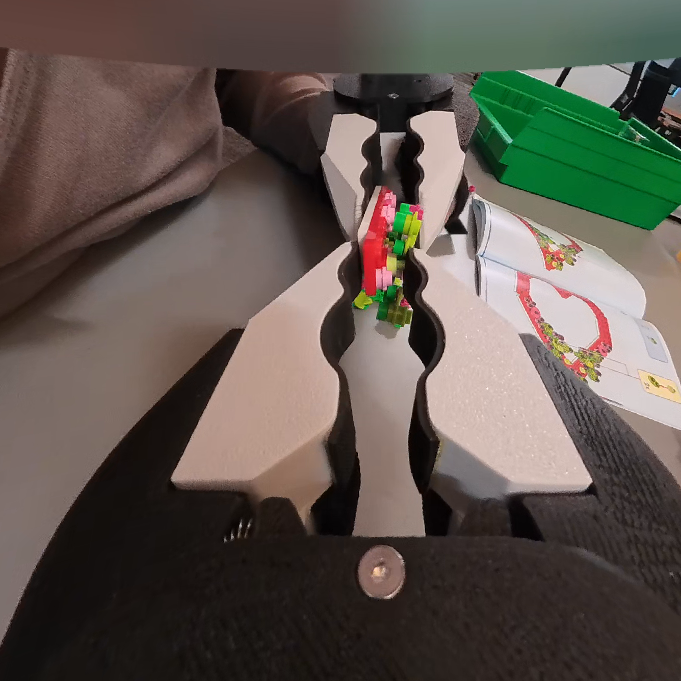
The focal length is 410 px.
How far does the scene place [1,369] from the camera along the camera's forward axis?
0.608 feet

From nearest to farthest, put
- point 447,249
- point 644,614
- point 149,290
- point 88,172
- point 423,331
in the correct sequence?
point 644,614, point 423,331, point 88,172, point 149,290, point 447,249

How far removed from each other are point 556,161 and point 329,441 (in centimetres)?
53.0

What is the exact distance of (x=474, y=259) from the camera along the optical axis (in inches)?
13.67

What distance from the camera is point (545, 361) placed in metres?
0.08

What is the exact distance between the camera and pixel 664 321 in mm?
370

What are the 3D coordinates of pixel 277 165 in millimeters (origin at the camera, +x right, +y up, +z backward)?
(-55, 158, -357)

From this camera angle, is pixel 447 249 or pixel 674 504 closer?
pixel 674 504

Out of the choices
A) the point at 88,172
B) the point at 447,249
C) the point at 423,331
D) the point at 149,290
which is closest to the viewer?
the point at 423,331

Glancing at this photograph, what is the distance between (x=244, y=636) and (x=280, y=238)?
264 mm

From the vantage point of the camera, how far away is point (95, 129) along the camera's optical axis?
6.67 inches

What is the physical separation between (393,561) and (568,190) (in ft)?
1.89

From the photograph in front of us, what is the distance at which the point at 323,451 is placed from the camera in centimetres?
7.3

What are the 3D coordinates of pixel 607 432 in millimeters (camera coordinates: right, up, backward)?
(47, -16, -70)

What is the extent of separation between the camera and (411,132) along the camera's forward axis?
7.80 inches

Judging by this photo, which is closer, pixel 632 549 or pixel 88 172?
pixel 632 549

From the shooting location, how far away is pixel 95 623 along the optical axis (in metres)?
0.06

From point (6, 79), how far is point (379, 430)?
191 mm

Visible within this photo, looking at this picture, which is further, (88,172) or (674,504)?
(88,172)

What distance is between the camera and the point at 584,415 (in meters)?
0.07

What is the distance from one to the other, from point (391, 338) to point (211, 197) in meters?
0.17

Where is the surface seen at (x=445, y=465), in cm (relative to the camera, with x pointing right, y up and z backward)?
(1.8, -2.1, -7.2)
